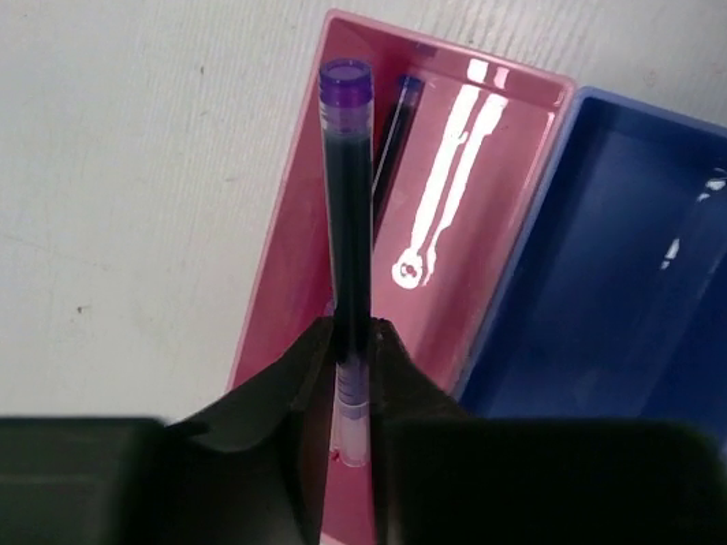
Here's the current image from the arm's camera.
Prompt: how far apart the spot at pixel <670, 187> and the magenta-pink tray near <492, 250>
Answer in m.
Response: 0.069 m

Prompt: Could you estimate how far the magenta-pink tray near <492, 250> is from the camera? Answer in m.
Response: 0.220 m

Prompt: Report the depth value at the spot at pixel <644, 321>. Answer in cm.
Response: 20.5 cm

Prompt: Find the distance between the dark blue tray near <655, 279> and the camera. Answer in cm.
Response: 20.1 cm

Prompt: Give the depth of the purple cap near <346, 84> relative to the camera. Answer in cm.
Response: 9.2 cm

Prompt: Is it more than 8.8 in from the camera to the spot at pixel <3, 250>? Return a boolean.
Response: True

